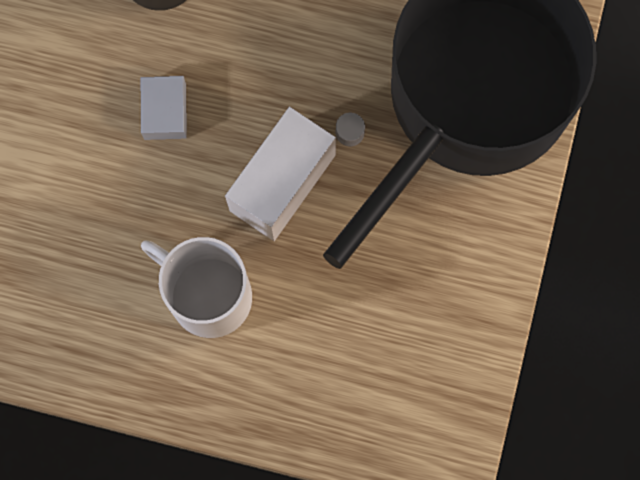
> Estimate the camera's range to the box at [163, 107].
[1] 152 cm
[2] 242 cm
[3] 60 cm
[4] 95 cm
1
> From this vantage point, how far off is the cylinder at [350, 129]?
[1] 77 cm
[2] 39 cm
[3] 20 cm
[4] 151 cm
4
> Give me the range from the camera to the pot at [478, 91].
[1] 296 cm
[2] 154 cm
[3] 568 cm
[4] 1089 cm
2
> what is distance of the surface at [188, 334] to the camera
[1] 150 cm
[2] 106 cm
1
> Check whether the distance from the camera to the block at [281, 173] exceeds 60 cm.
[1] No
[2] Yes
2
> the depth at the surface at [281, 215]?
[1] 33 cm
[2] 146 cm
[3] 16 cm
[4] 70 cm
2
